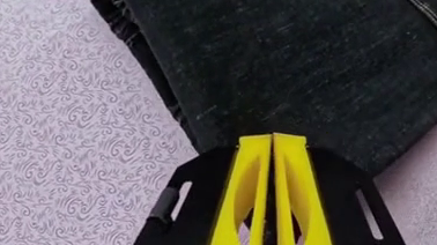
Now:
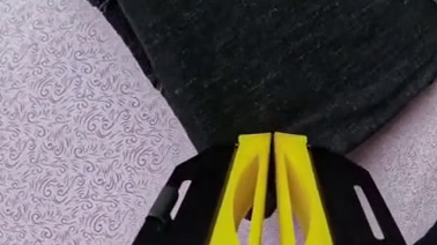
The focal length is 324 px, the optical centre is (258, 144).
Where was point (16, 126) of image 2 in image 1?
[45, 147]
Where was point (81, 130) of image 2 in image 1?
[105, 154]
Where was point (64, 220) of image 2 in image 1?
[85, 235]
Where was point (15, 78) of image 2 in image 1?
[45, 102]
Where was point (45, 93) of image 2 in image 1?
[73, 118]
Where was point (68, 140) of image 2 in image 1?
[93, 163]
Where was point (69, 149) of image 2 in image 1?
[94, 171]
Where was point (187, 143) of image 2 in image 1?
hidden
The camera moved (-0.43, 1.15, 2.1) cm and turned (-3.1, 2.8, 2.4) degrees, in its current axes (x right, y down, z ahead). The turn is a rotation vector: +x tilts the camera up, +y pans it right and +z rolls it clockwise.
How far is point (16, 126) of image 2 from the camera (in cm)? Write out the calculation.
Same point in image 1: (45, 147)
Lens distortion: too large to triangulate
Depth ~ 20.8 cm
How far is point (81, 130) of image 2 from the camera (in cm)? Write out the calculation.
Same point in image 1: (105, 154)
Lens distortion: too large to triangulate
Depth ~ 22.6 cm
